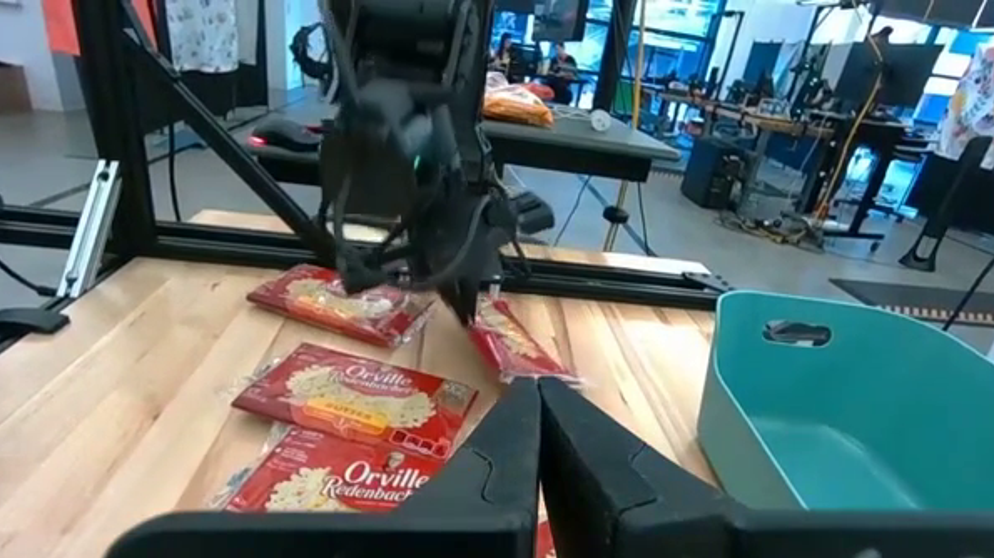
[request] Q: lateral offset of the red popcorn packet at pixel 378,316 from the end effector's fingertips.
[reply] 12.3 centimeters left
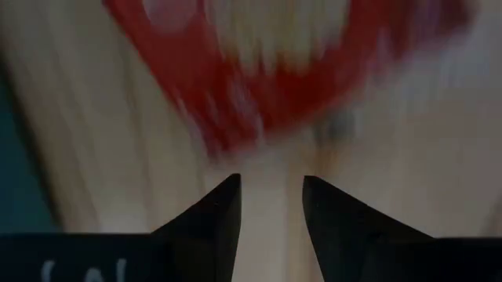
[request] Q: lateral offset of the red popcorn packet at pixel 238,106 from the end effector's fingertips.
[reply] 1.6 centimeters left
